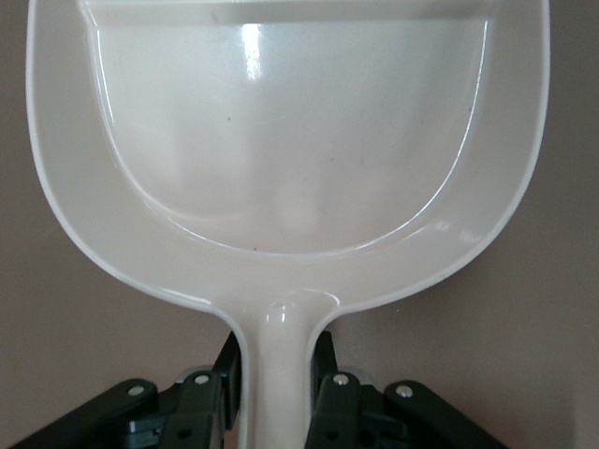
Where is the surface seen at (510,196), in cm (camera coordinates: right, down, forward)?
(9.5, -1.4, 16.4)

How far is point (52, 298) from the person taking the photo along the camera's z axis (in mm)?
260

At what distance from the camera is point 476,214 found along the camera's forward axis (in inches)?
6.86

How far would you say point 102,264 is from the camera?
0.149 meters

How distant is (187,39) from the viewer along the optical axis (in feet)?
0.665

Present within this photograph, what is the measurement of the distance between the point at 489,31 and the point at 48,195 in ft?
0.765

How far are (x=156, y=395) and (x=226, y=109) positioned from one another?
0.151 meters

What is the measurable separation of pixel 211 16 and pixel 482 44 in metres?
0.150

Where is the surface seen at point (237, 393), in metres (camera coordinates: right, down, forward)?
(-0.025, 0.062, 0.136)

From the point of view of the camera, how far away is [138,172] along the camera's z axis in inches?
8.15

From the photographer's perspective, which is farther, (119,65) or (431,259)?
(119,65)

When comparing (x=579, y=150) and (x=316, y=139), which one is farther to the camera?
(x=579, y=150)

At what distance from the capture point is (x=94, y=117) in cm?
19.7

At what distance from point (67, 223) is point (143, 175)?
2.49 inches

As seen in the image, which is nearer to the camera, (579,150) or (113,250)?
(113,250)

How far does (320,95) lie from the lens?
203 mm

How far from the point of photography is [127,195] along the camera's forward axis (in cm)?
19.7

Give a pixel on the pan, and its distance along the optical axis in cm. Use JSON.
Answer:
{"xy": [291, 141], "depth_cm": 20.6}
